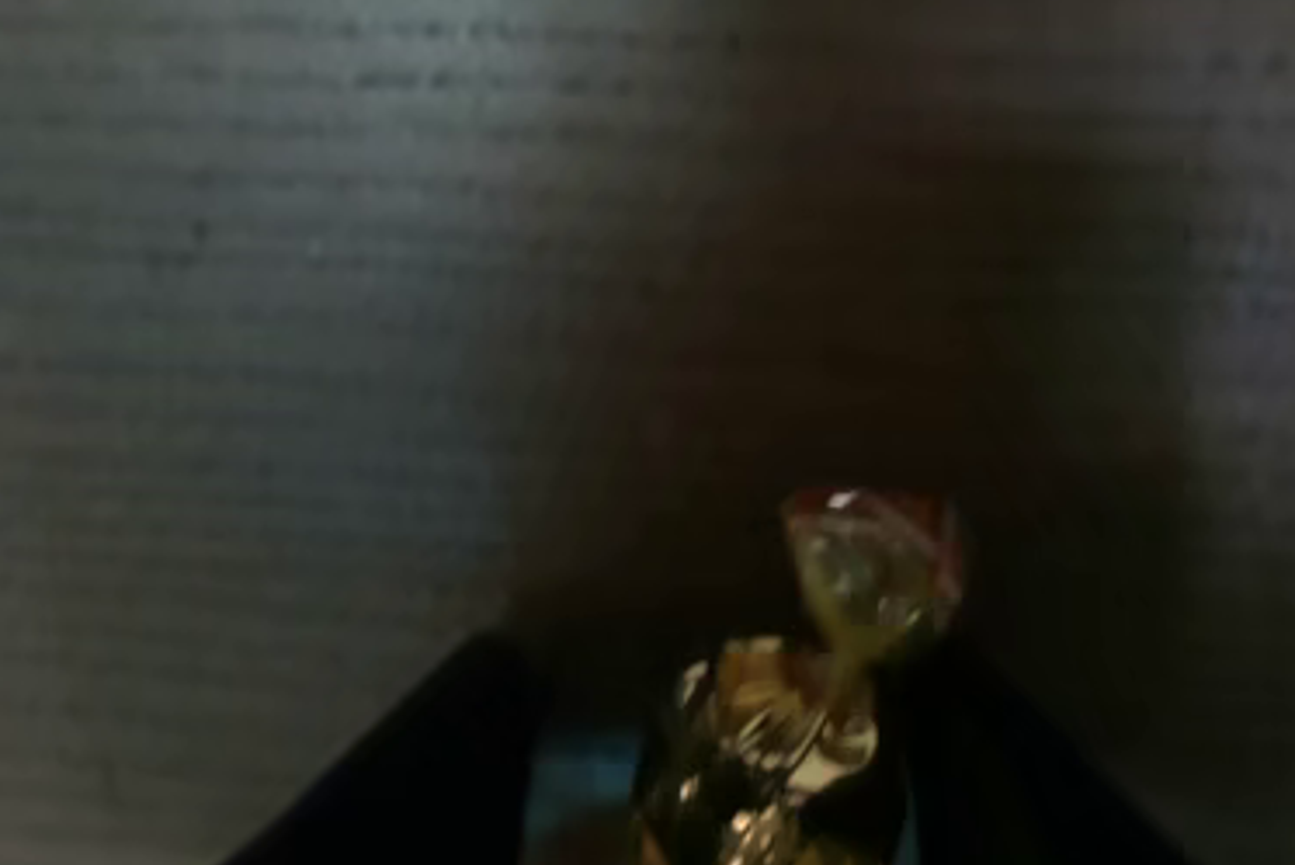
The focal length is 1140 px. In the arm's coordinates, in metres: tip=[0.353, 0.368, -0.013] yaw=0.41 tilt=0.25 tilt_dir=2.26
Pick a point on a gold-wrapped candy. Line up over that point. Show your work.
Gold-wrapped candy: at (807, 675)
Going straight down, the gripper lands at: (737, 638)
Error right in the image: about 0.006 m
Error up in the image: about 0.007 m (as if seen from straight overhead; perspective puts the point's pixel below the landing spot)
Image right, in the arm's axes = (cos(yaw), sin(yaw)) = (cos(0.41), sin(0.41)) = (0.917, 0.399)
Image up, in the arm's axes = (-sin(yaw), cos(yaw)) = (-0.399, 0.917)
Move = error right * image right + error up * image up = 0.006 * (0.917, 0.399) + 0.007 * (-0.399, 0.917) = (0.003, 0.009) m
New position = tip + move = (0.353, 0.368) + (0.003, 0.009) = (0.356, 0.377) m
Length of the move = sqrt(0.003^2 + 0.009^2) = 0.009 m
Lined up before the move (within 0.02 m)? 0.009 < 0.02, so yes
